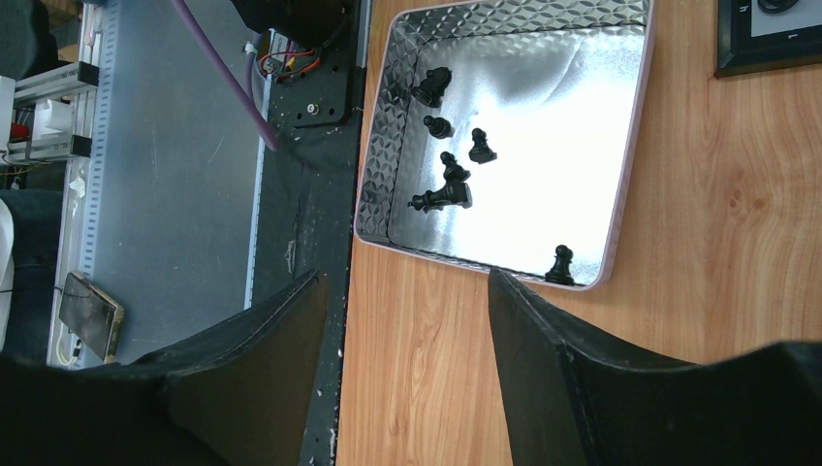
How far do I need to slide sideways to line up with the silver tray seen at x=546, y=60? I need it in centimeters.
Something like 10.3 cm right.

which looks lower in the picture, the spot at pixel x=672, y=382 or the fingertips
In the picture, the spot at pixel x=672, y=382 appears lower than the fingertips.

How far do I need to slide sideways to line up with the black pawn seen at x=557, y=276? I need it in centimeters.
Something like 10.5 cm right.

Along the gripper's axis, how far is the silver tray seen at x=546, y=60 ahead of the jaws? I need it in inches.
7.7 in.

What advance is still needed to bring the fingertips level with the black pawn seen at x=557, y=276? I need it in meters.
About 0.071 m, forward only.

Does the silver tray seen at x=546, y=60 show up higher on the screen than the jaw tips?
Yes.

